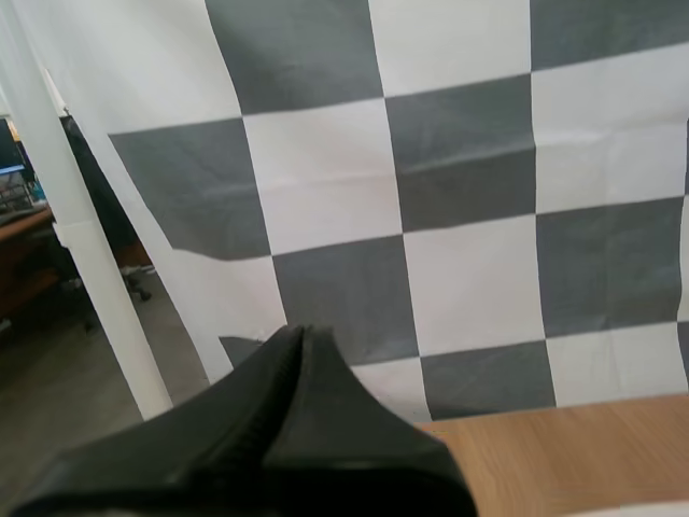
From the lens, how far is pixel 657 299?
1.607 feet

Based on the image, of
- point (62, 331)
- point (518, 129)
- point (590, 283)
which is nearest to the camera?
point (518, 129)

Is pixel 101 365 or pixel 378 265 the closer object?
pixel 378 265

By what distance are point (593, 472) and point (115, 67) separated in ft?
2.09

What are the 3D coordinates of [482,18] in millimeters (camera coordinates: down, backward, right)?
(-235, -408, 129)

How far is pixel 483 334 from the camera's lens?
512 millimetres

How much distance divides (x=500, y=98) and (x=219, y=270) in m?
0.37

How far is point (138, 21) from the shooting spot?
40.2cm

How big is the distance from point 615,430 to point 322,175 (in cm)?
43.3

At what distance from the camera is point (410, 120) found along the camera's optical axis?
0.44m

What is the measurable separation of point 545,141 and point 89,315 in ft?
9.82

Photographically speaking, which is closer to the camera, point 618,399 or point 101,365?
point 618,399

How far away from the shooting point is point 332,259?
0.49m

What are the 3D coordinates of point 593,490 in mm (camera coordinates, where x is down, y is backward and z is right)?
(229, -405, 236)

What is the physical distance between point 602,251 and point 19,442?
2145mm

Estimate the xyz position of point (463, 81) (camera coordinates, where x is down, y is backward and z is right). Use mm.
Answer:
(-180, -427, 114)

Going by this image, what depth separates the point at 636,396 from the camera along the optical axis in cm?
50.3

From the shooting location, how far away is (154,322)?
2441 mm

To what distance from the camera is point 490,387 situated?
1.695 ft

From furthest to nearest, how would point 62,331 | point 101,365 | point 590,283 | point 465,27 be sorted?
point 62,331
point 101,365
point 590,283
point 465,27

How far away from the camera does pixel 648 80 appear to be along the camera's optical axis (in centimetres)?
42.1

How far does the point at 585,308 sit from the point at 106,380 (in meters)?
2.13

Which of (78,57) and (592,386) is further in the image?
(592,386)
